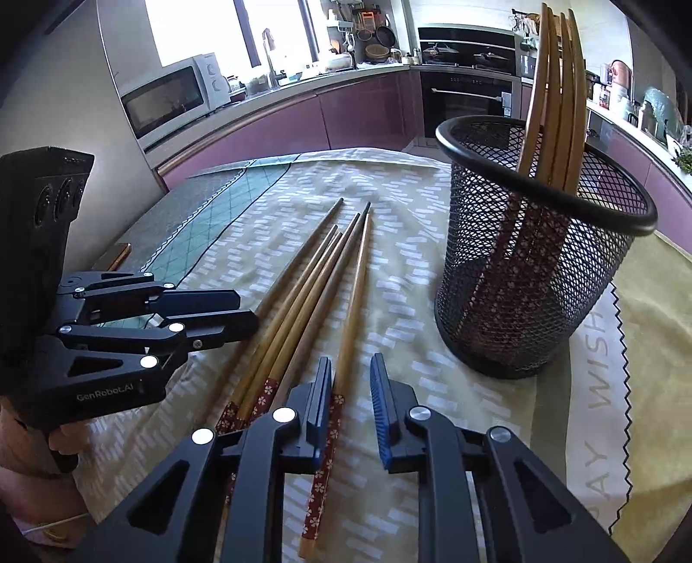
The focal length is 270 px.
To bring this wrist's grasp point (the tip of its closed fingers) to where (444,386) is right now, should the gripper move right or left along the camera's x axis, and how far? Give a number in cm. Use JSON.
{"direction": "right", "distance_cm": 4.4}

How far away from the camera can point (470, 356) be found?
11.4cm

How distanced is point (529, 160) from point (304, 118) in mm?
984

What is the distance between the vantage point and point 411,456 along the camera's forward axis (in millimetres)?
65

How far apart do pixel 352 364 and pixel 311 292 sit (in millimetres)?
53

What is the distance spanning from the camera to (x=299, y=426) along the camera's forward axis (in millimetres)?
73

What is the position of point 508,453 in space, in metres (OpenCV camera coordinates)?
(0.046, 0.044, 0.056)

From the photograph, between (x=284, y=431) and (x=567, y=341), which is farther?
(x=567, y=341)

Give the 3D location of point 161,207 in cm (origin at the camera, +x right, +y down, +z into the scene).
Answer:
(-30.3, -15.0, 33.6)

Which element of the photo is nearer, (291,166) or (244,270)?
(244,270)

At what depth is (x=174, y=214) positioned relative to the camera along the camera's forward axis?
0.988ft

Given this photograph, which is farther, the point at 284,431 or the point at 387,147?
the point at 387,147

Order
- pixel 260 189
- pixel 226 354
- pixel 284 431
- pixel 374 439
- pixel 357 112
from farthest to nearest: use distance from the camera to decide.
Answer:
pixel 357 112 → pixel 260 189 → pixel 226 354 → pixel 374 439 → pixel 284 431

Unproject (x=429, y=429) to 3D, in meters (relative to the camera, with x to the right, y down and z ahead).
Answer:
(0.025, 0.039, 0.070)

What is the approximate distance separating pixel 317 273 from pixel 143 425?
0.157 m

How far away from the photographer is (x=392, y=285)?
0.155 meters

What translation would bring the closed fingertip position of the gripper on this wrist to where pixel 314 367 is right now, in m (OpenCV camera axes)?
(-0.018, -0.002, 0.003)

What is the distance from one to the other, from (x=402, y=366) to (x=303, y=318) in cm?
6.0

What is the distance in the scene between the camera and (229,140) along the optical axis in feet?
1.915

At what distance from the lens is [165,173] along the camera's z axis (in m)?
0.457

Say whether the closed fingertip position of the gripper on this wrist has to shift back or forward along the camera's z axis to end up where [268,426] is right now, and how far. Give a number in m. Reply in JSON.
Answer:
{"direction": "back", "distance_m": 0.060}

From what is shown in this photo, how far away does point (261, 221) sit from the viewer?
22.8 centimetres

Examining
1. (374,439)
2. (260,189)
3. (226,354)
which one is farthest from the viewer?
(260,189)

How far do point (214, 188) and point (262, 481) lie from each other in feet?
1.239

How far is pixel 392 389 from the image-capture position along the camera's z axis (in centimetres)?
9.6

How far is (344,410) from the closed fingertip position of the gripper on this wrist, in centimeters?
2.0

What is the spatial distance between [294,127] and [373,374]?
96.0 cm
